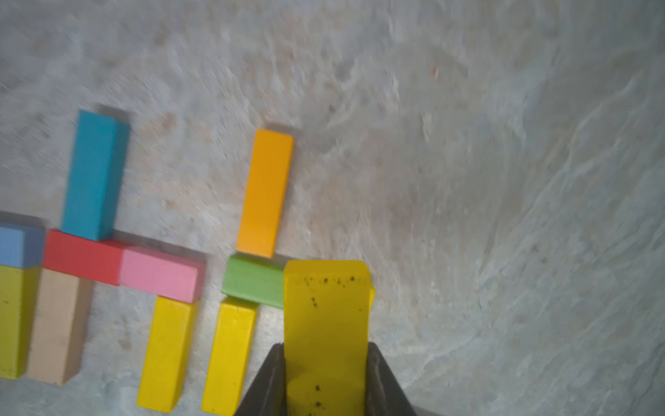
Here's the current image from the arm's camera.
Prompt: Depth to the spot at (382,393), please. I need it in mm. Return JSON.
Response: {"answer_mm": 67}

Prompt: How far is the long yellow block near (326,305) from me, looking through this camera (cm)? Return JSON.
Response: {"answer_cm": 7.8}

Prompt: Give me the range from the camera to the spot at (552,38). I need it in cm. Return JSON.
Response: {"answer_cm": 19.4}

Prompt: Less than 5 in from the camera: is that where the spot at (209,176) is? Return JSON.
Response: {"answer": false}

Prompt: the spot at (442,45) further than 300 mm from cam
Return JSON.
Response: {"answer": false}

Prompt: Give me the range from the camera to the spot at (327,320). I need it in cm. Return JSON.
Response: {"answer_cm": 7.9}

